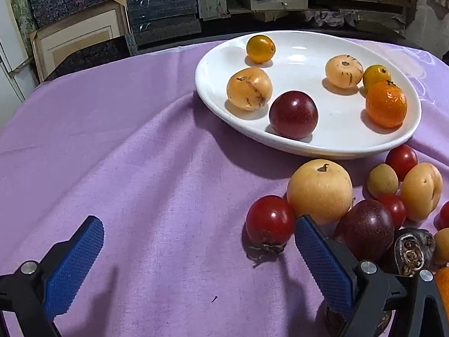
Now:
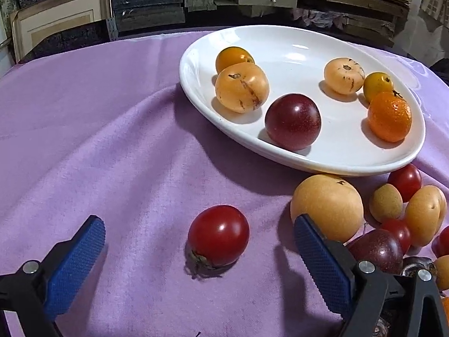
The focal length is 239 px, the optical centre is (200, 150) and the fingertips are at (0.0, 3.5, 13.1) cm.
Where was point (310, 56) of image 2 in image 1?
[311, 55]
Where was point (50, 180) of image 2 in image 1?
[91, 176]
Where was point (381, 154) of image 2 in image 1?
[378, 138]
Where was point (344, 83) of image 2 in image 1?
[342, 78]
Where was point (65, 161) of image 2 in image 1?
[103, 160]
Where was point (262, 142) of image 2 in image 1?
[269, 134]
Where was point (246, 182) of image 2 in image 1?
[256, 169]
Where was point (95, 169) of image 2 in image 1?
[129, 165]
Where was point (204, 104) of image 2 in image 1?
[217, 105]
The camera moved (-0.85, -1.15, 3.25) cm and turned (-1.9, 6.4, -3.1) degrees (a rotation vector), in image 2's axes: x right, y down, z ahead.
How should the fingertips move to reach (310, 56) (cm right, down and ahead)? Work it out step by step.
In image 1: (311, 55)
Lens distortion: too large to triangulate
Estimated depth: about 28.3 cm
Right of the camera: about 15.1 cm
Down from the camera: about -12.9 cm
From the fingertips = (right, down, depth) - fingertips = (15.1, -12.9, 28.3) - (0.0, 3.5, 13.1) = (15.1, -16.4, 15.2) cm
Between the fingers? no
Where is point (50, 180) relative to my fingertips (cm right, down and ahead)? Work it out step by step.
In image 1: (91, 176)
Lens distortion: too large to triangulate
Estimated depth: about 15.0 cm
Right of the camera: about -11.0 cm
Down from the camera: about 2.2 cm
From the fingertips = (right, down, depth) - fingertips = (-11.0, 2.2, 15.0) - (0.0, 3.5, 13.1) = (-11.0, -1.3, 1.9) cm
Between the fingers? no
